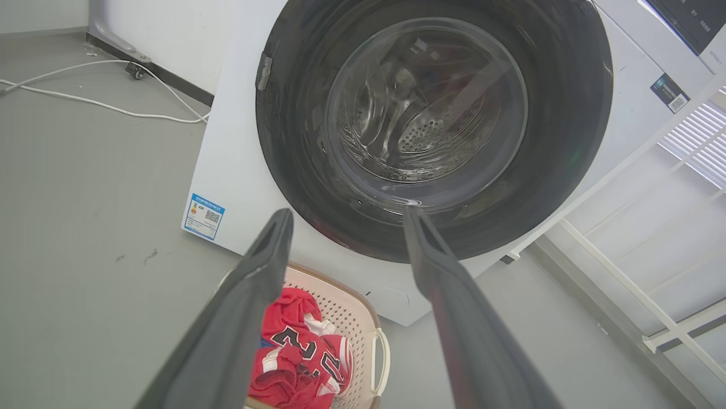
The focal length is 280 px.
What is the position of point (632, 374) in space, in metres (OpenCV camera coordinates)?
(1.255, 0.823, 1.196)

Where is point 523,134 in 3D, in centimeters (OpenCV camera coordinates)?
(23.9, -9.2, 40.4)

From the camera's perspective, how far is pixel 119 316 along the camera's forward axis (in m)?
0.461

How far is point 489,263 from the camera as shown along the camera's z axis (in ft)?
1.857

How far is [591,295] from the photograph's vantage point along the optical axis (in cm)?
150.6

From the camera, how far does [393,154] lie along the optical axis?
1.667 feet

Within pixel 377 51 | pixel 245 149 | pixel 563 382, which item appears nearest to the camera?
pixel 377 51

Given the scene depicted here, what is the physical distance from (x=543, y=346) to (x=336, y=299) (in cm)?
93.4

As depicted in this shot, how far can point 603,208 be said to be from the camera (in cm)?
155.2

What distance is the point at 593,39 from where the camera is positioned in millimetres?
309

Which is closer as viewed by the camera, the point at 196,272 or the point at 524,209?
the point at 524,209

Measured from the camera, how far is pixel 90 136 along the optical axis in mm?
693

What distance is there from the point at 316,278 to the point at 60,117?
79.8 cm

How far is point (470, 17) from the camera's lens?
346mm

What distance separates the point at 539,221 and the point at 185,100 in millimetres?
1156

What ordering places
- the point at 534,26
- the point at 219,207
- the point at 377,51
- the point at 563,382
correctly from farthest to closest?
1. the point at 563,382
2. the point at 219,207
3. the point at 377,51
4. the point at 534,26

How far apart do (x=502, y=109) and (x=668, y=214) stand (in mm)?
1660

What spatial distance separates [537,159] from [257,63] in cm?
43.5

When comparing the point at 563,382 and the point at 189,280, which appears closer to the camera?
the point at 189,280

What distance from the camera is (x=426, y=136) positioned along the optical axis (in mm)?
485

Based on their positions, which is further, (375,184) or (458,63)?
(375,184)

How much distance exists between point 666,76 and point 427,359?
74.7 centimetres

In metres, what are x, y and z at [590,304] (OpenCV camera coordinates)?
(1.261, 0.591, 1.477)
